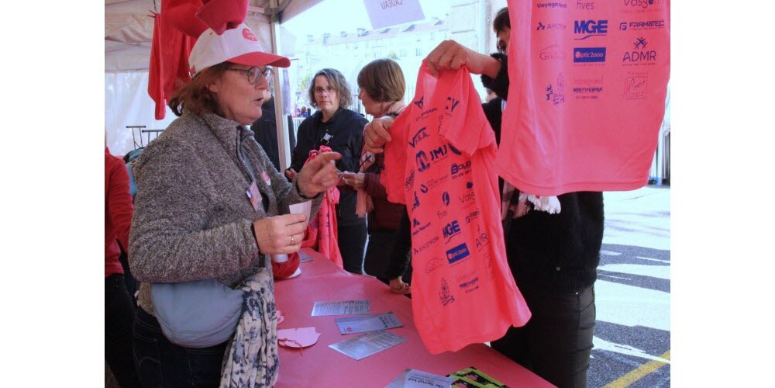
<question>Check which is bigger: the white paper on table at pixel <367, 344> or the white baseball cap. Reply in plain English.</question>
<answer>the white baseball cap</answer>
<question>How much distance separates the camera from the white baseball cap (metres)? Reply in plain English.</question>
<answer>1.33 metres from the camera.</answer>
<question>Width of the woman wearing glasses at pixel <341, 141> please. Report lengths in metres. Reply in plain English.</question>
<answer>Roughly 0.40 metres.</answer>
<question>Checking: how far is the white paper on table at pixel <367, 344> from my camera right now (metres)? Reply in plain English.</question>
<answer>It's roughly 1.50 metres from the lens.</answer>
<question>wondering how long the pink t-shirt hanging at pixel <452, 214> is
Report lengths in metres. Reply in plain English.</question>
<answer>close to 0.62 metres</answer>
<question>what is distance of the pink t-shirt hanging at pixel <452, 214> to the camera
Report lengths in metres. Reply in plain English.</question>
<answer>1.28 metres or so.</answer>
